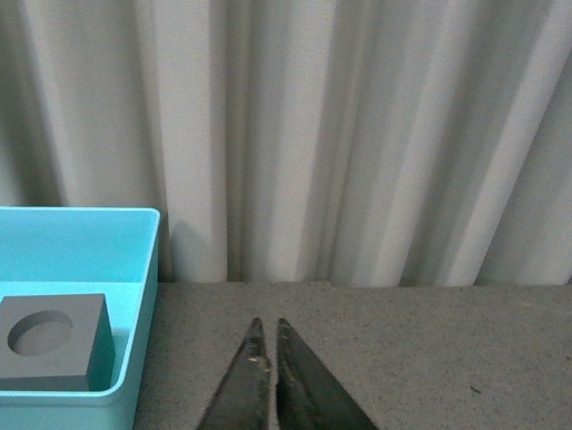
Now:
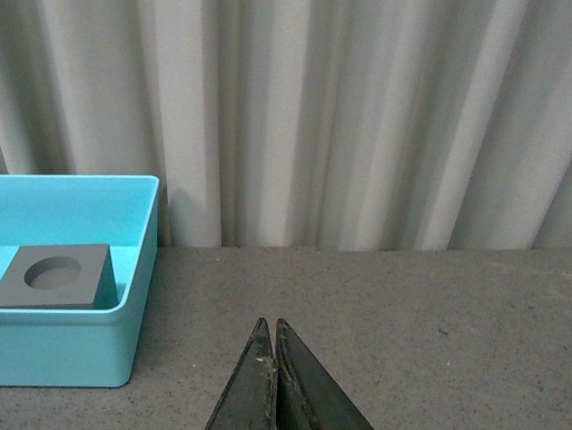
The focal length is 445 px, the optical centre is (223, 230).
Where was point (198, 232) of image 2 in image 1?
[202, 266]
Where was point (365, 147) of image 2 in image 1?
[387, 177]
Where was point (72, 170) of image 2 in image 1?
[64, 199]
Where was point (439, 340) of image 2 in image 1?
[471, 400]
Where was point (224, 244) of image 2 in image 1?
[230, 279]
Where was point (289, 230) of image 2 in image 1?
[302, 263]
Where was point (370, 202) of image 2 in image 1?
[390, 235]
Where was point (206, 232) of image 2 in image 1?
[211, 266]
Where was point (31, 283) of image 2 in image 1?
[16, 344]
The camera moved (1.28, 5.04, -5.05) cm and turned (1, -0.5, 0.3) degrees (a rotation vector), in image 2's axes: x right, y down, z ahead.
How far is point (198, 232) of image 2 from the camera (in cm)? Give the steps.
In image 1: (202, 266)
Lens distortion: small
Without the rotation = (202, 266) rotated by (-1, 0.5, -0.3) degrees = (206, 274)
Parallax in y = 274 - 232 = 42 px
Pixels from centre = 274 - 230 = 44 px
Depth = (focal length · move down - pixels from centre · move ahead) / parallax = (445 · 5.04 - 44 · (-5.05)) / 42 = (2242.8 - (-222.2)) / 42 = 2465 / 42 = 58.7 cm
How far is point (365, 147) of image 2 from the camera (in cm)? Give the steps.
In image 1: (387, 177)
Lens distortion: small
Without the rotation = (387, 177) rotated by (-1, 0.5, -0.3) degrees = (391, 184)
Parallax in y = 184 - 147 = 37 px
Pixels from centre = 184 - 230 = -46 px
Depth = (focal length · move down - pixels from centre · move ahead) / parallax = (445 · 5.04 - (-46) · (-5.05)) / 37 = (2242.8 - 232.3) / 37 = 2010.5 / 37 = 54.3 cm
